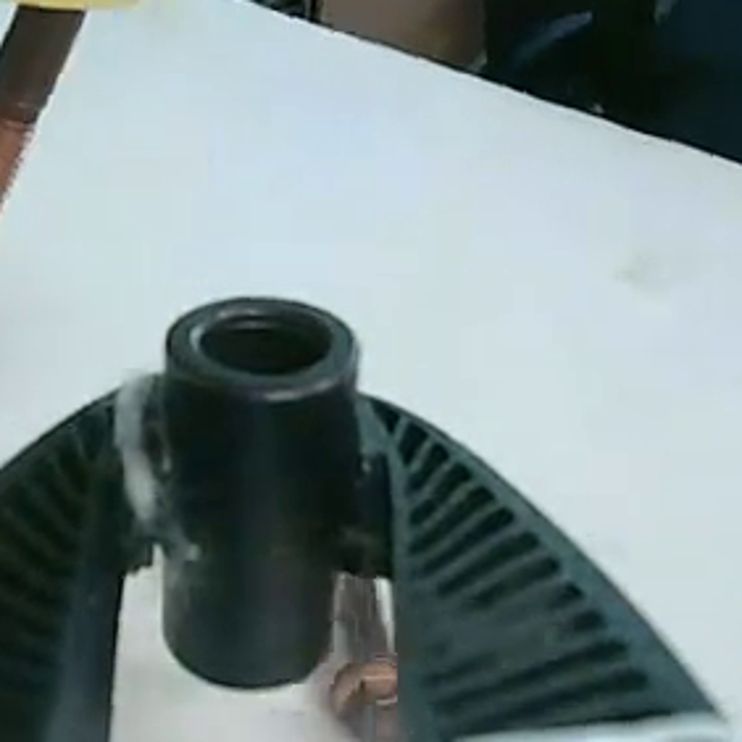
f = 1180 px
* **the black sleeve at pixel <253, 482> size along longest axis:** 4.1 centimeters
* **width of the black sleeve at pixel <253, 482>:** 2.4 centimeters
